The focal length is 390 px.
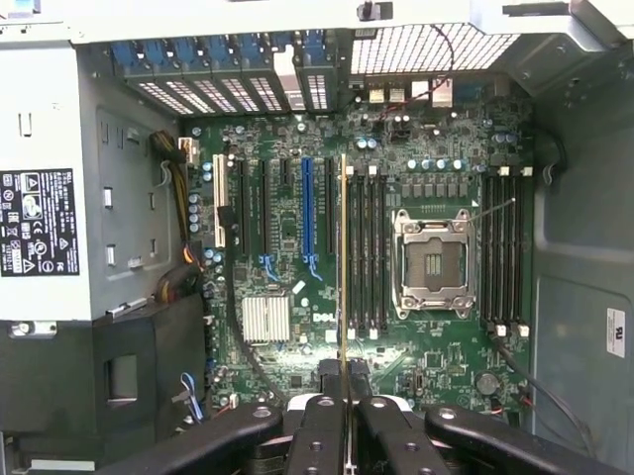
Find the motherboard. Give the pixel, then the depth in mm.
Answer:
(288, 218), 370 mm

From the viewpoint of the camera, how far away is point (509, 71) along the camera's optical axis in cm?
30.0

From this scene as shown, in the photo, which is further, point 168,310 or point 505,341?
point 505,341

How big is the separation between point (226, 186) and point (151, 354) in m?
0.169

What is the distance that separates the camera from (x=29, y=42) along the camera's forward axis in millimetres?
224

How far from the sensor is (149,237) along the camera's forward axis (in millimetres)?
313

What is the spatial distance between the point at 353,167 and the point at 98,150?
0.206 meters

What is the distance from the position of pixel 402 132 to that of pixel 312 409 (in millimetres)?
295

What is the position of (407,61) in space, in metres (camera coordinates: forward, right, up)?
(0.299, 0.071, 0.139)

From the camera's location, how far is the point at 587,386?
285 mm

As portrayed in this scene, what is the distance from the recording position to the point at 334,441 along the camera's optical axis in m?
0.086

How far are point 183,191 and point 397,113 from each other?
0.211 meters

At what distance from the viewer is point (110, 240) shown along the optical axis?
0.846 ft

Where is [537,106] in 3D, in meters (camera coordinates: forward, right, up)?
(0.346, 0.198, 0.122)

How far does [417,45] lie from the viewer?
10.60 inches

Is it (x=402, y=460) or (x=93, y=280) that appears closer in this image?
(x=402, y=460)

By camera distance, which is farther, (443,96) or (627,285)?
(443,96)

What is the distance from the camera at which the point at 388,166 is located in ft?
1.189
